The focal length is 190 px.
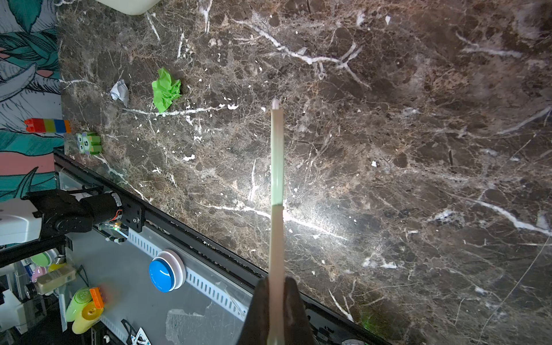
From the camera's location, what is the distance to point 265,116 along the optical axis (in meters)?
0.304

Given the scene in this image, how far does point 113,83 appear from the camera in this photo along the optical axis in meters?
0.433

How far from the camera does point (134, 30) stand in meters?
0.383

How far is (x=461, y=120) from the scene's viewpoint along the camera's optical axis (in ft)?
0.703

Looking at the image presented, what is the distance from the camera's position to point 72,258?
0.670 m

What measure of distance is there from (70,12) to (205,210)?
21.31 inches

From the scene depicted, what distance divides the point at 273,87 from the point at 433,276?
32.4 cm

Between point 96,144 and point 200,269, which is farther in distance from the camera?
point 96,144

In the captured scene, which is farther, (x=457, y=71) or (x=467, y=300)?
(x=467, y=300)

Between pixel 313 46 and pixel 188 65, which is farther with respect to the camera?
pixel 188 65

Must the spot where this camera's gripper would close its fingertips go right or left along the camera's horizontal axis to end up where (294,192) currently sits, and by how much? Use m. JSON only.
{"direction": "right", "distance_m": 0.034}

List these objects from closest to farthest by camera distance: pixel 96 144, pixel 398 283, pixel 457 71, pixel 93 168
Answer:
1. pixel 457 71
2. pixel 398 283
3. pixel 96 144
4. pixel 93 168

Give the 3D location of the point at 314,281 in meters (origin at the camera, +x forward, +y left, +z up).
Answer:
(0.319, -0.068, -0.157)

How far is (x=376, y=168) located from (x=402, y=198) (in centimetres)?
4.8

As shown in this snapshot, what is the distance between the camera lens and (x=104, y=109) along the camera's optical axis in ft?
1.516

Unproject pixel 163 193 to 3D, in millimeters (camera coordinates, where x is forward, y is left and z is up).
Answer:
(430, 244, -30)

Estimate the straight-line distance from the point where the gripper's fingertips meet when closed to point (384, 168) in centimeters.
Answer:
22.3

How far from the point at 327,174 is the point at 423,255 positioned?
0.155m

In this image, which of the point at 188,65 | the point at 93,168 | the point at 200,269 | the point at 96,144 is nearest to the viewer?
the point at 188,65

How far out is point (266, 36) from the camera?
0.929 ft

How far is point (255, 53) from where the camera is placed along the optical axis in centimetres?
29.4

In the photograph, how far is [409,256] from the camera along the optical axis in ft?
0.844

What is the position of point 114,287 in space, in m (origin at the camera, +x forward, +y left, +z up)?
(0.583, 0.481, -0.304)

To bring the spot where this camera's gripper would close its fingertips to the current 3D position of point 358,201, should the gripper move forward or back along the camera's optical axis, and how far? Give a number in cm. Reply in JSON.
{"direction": "forward", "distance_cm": 17.6}

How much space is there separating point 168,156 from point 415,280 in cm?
46.5

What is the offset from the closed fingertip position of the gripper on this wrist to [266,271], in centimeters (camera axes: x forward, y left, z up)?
(26.0, 1.1, -10.7)

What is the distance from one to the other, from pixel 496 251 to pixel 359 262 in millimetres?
149
